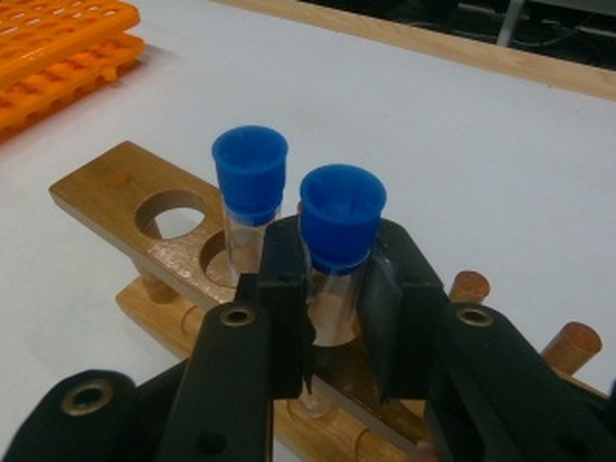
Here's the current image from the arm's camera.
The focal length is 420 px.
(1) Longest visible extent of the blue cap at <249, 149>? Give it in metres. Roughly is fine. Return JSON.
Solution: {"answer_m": 0.02}
